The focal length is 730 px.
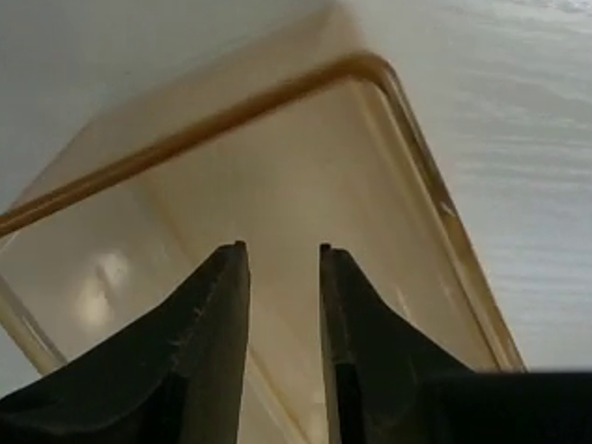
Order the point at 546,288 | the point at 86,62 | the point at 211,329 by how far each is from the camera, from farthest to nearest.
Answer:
the point at 546,288, the point at 86,62, the point at 211,329

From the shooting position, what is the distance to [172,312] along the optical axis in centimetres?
10.7

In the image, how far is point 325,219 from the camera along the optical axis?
0.190m

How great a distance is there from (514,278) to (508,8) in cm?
7.4

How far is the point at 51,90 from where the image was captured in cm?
17.5

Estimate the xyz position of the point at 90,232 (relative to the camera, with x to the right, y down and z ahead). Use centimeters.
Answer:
(-5.3, 0.2, 19.1)

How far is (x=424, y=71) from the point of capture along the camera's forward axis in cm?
17.3

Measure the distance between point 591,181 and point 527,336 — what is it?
0.161ft

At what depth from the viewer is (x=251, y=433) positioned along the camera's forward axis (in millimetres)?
222

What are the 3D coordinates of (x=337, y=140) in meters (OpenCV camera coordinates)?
(0.010, -0.020, 0.180)

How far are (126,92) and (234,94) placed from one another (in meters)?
0.026

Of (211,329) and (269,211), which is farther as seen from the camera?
(269,211)

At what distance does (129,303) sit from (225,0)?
86 mm

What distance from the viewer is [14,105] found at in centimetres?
17.6

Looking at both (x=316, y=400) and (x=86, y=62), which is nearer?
(x=86, y=62)

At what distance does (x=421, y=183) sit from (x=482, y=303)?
0.041 meters

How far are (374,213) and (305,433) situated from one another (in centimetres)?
7.5

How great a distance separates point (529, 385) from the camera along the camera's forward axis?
34 mm

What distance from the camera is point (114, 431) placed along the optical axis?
2.50 inches

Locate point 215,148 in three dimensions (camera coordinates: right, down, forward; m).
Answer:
(-0.020, -0.018, 0.181)

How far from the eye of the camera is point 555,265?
0.198 meters

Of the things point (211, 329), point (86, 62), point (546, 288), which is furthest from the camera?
point (546, 288)
